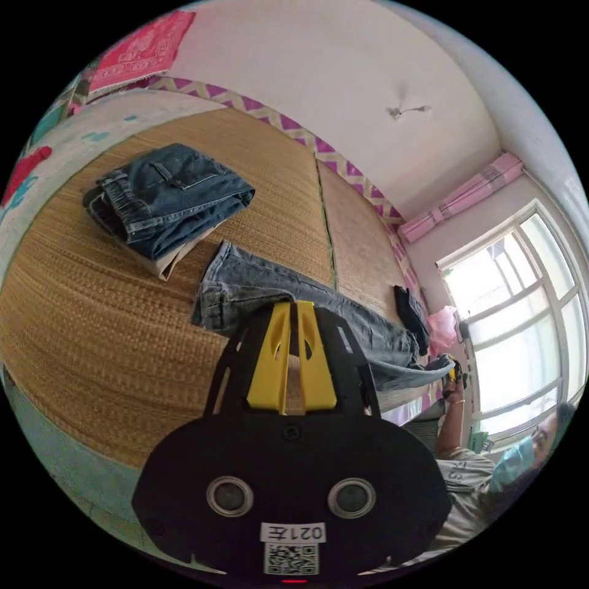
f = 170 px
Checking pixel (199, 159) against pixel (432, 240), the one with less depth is pixel (199, 159).
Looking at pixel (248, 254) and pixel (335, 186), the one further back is pixel (335, 186).
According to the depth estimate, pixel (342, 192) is 162.7 cm from the camera.
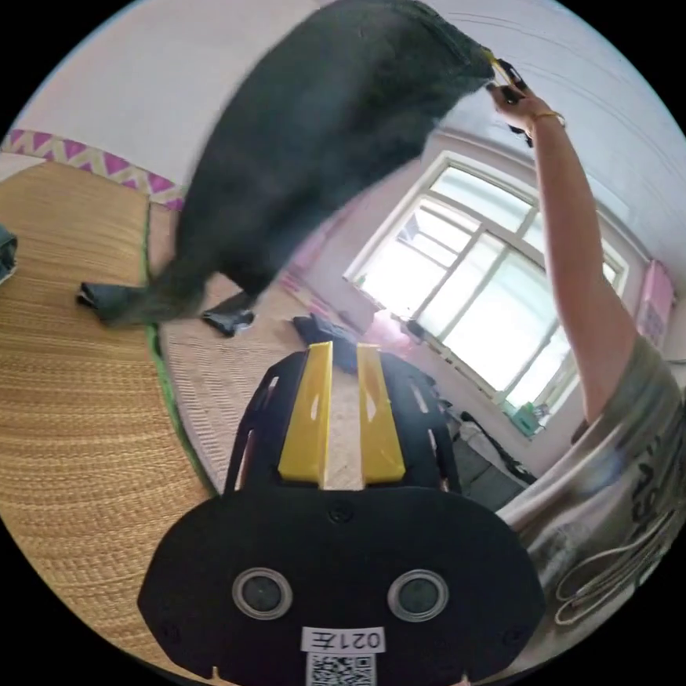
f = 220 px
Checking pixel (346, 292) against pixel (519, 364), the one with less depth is pixel (519, 364).
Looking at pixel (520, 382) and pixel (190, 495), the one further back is pixel (520, 382).
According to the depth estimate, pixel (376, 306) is 255.3 cm from the camera.
